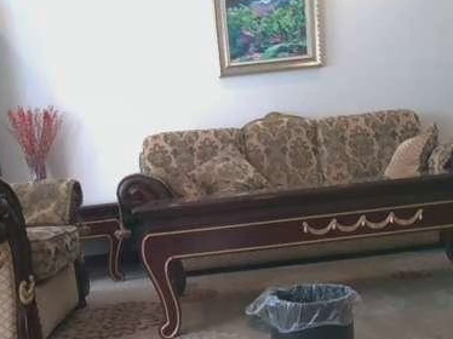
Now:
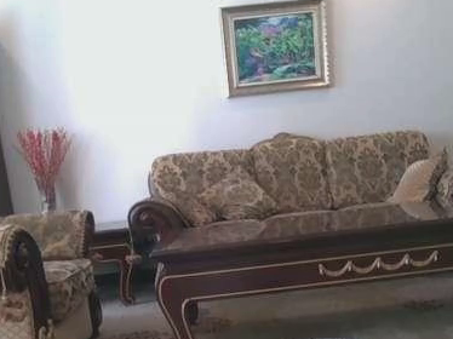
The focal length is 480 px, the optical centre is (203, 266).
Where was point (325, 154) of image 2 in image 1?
[316, 132]
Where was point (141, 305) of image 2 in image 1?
[130, 281]
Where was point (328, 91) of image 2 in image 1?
[320, 70]
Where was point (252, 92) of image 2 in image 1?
[243, 72]
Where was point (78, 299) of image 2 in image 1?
[61, 261]
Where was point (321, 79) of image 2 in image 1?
[313, 58]
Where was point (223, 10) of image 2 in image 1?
out of view
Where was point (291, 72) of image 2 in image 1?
[282, 51]
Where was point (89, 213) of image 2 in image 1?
[76, 182]
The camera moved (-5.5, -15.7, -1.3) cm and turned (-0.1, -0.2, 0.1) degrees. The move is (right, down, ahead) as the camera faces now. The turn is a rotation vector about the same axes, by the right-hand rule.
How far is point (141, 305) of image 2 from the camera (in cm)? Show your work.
Same point in image 1: (130, 281)
Lens distortion: small
Without the rotation = (130, 281) rotated by (0.1, 0.2, -0.1) degrees = (132, 280)
Disparity in y = 280 - 305 = -25 px
Pixels from centre = 280 - 266 = 14 px
Depth = (focal length * move down - pixels from centre * move ahead) / disparity = (480 * (-15.7) - 14 * (-1.3)) / (-25) = (-7536 - (-18.2)) / (-25) = -7517.8 / (-25) = 300.7 cm
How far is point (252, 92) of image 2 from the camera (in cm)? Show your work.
Same point in image 1: (243, 72)
Lens distortion: small
Without the rotation = (243, 72) rotated by (0.1, 0.2, -0.1) degrees = (244, 71)
Disparity in y = 71 - 92 = -21 px
Pixels from centre = 71 - 266 = -195 px
Depth = (focal length * move down - pixels from centre * move ahead) / disparity = (480 * (-15.7) - (-195) * (-1.3)) / (-21) = (-7536 - 253.5) / (-21) = -7789.5 / (-21) = 370.9 cm
